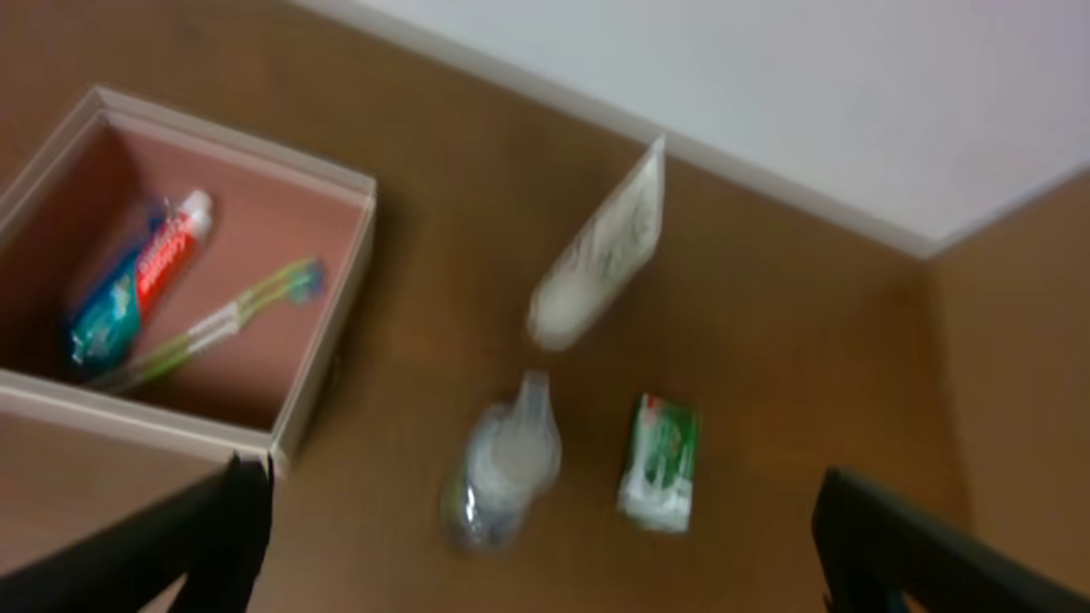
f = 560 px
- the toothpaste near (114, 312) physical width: 3.6 centimetres
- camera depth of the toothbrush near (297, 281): 43.8 centimetres
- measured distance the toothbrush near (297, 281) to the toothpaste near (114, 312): 12.0 centimetres
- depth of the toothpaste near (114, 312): 38.0 centimetres
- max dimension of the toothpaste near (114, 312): 15.0 centimetres
